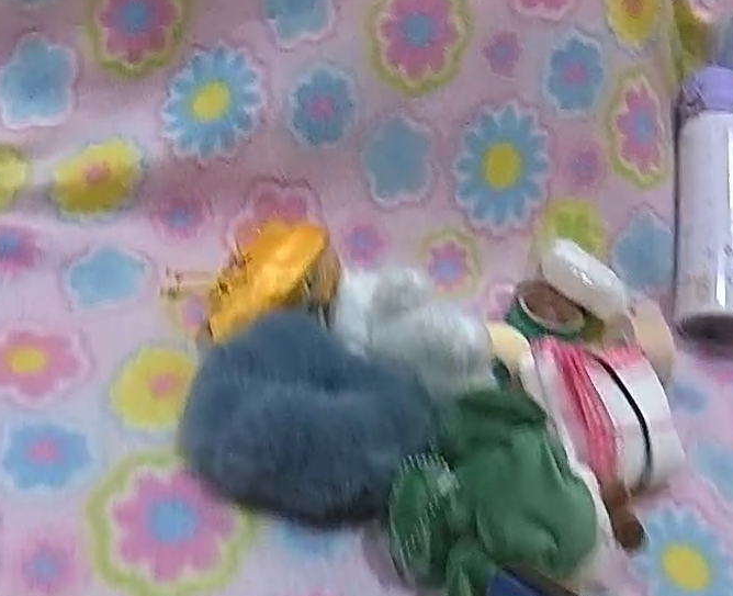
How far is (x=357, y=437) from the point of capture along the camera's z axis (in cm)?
31.6

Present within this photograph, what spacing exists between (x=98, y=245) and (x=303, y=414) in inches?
7.92

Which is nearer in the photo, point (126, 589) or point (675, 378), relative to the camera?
point (126, 589)

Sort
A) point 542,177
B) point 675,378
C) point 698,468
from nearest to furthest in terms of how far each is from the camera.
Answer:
point 698,468, point 675,378, point 542,177

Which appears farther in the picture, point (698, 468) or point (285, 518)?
point (698, 468)

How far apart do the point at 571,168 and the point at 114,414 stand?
324 mm

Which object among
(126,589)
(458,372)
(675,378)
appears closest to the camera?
(126,589)

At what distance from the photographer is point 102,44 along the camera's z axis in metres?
0.475

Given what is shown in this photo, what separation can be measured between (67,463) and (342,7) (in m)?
0.322

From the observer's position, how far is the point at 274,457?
0.309 meters

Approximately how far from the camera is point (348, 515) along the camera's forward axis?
1.095ft

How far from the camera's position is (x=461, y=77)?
19.84 inches

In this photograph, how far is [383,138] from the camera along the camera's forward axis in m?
0.505

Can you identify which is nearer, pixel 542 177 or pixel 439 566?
pixel 439 566

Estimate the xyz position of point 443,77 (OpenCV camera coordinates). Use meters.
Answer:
(0.051, -0.139, 0.503)

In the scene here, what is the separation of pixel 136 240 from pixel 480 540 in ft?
0.940

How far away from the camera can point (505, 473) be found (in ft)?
0.872

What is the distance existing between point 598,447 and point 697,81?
1.044ft

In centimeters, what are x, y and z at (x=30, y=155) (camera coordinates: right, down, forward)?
(-20.3, -9.1, 46.7)

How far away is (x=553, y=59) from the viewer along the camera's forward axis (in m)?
0.503

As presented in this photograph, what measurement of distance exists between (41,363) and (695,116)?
0.446 meters

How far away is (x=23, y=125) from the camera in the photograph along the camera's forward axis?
1.553 ft

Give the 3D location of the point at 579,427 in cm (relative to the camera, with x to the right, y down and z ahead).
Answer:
(9.3, 5.4, 34.3)
